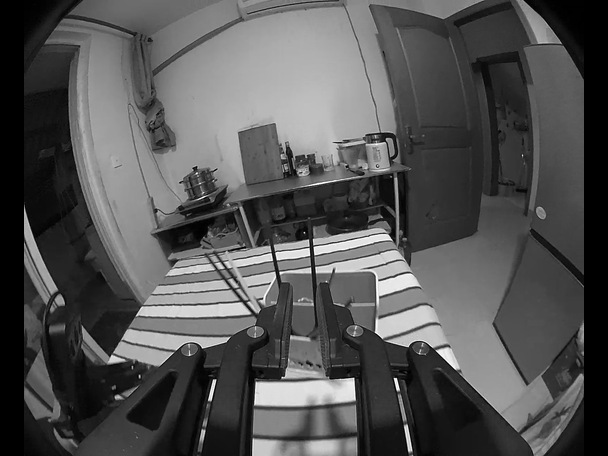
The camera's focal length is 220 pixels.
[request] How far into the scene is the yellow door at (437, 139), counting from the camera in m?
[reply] 1.20m
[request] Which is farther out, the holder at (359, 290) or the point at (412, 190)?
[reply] the point at (412, 190)
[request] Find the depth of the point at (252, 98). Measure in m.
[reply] 1.41m
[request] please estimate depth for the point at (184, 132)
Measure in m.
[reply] 1.48m
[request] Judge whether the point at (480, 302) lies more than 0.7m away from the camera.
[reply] yes
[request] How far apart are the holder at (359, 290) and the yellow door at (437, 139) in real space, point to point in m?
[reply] 1.47m
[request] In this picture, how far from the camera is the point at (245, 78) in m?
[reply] 1.33m
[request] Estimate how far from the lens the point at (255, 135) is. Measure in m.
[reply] 1.50m
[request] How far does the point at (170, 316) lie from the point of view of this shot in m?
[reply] 0.47m
